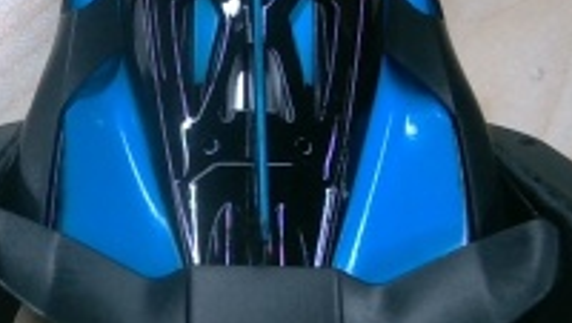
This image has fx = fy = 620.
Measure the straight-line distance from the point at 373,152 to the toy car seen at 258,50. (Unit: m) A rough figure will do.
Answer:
0.02
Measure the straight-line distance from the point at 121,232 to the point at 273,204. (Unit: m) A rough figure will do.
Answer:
0.02
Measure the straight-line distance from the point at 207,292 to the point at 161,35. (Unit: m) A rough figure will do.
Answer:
0.03
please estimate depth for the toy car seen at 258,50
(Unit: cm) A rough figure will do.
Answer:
8
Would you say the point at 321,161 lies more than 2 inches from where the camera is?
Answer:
Yes
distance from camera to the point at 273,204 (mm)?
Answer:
72
